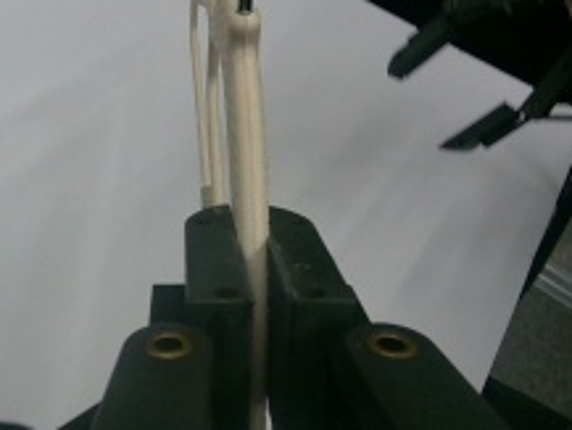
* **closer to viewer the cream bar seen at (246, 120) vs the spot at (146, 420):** spot at (146, 420)
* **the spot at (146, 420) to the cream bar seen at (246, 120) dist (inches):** 2
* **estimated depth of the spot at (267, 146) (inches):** 17
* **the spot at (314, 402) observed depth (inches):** 3
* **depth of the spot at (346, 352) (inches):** 3
